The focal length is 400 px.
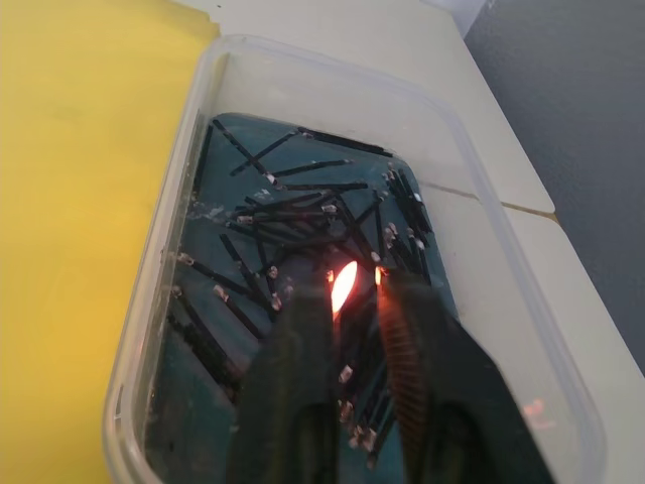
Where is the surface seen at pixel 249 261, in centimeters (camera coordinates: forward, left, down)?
(17.0, 3.2, 0.9)

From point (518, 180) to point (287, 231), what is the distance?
22.3 centimetres

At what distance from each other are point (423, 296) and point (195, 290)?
93mm

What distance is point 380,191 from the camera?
21.8 cm

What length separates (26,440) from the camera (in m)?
0.108

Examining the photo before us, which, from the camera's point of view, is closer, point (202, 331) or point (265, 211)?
point (202, 331)

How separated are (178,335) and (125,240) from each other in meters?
0.050

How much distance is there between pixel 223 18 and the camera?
293 millimetres

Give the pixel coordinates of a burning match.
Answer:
(343, 290)

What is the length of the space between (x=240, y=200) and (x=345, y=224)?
0.179 ft

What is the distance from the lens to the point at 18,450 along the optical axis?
4.17 inches

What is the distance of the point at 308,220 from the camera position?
0.186 meters

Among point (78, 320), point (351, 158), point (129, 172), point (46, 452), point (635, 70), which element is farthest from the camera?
point (635, 70)

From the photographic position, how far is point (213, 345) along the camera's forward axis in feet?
0.447

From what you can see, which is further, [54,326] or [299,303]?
[54,326]

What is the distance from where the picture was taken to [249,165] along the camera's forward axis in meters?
0.197

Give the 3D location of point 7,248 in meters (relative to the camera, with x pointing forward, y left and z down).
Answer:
(0.138, 0.112, 0.003)

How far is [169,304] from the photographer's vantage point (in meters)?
0.135
